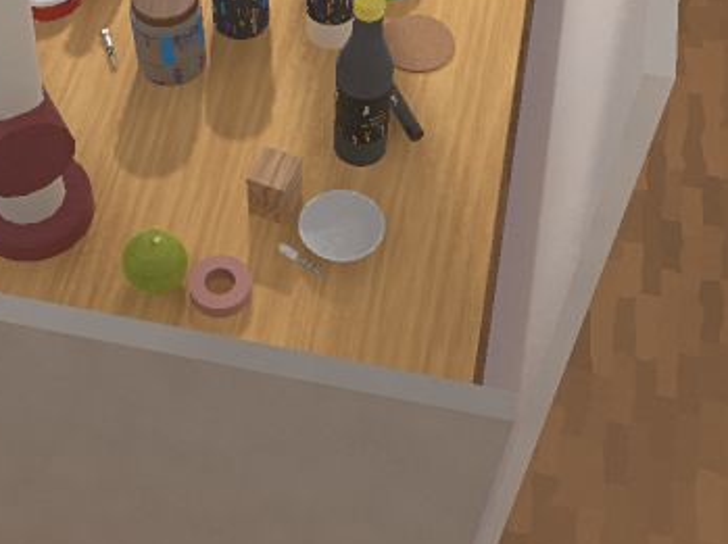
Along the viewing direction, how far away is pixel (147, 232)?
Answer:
1.19 meters or so.
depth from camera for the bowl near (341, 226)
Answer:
Around 1.27 meters.
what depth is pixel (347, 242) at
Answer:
The camera is 1.26 meters from pixel (347, 242).
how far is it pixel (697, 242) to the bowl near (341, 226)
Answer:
Just about 1.12 meters.
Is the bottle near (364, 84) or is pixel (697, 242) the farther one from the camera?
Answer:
It's pixel (697, 242).
